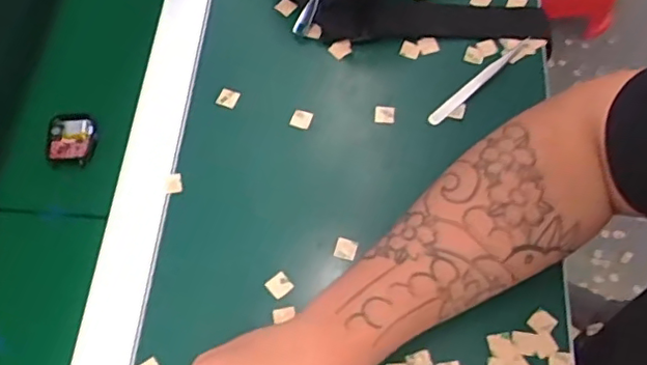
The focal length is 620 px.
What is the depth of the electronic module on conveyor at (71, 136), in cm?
49.6
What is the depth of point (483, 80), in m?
0.52
